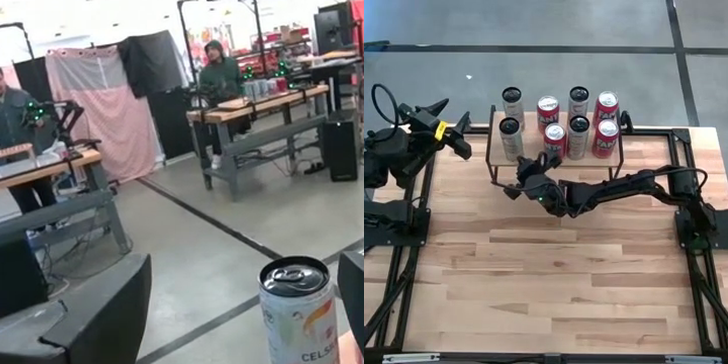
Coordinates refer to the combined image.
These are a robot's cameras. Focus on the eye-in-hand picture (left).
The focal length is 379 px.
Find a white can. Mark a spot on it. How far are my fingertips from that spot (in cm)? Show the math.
Where the fingertips would meet: pixel (249, 271), depth ~ 11.0 cm
White can: pixel (302, 330), depth ~ 27.3 cm
Ahead = object depth - fingertip depth = 27.3 - 11.0 = 16.3 cm
Right of the fingertips ~ 5.4 cm
Down from the fingertips ~ 7.2 cm
Distance = sqrt(ahead**2 + right**2 + down**2) = sqrt(16.3**2 + 5.4**2 + 7.2**2) = 18.6 cm
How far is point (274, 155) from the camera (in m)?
4.092
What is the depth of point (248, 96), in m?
3.595
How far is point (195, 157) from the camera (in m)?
5.599
